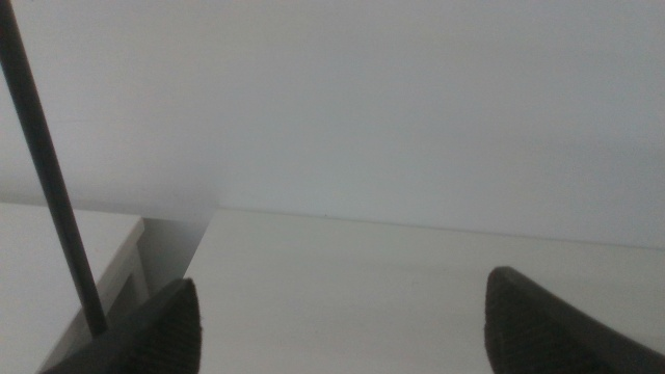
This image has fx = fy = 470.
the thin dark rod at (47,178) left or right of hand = left
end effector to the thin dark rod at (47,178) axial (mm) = 270
